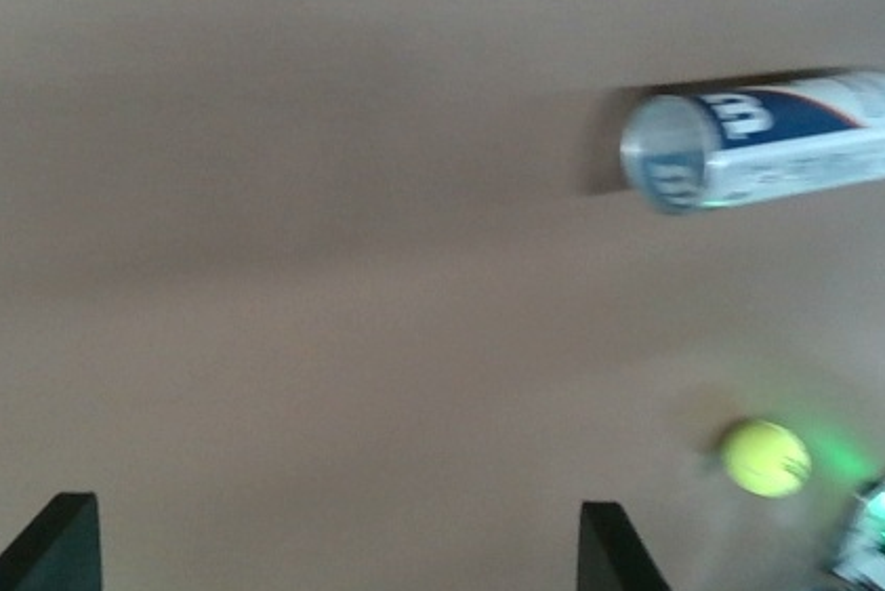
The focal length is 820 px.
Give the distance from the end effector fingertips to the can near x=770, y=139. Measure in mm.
439 millimeters
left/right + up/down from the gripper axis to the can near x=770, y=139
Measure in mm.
right: 246 millimeters and up: 93 millimeters
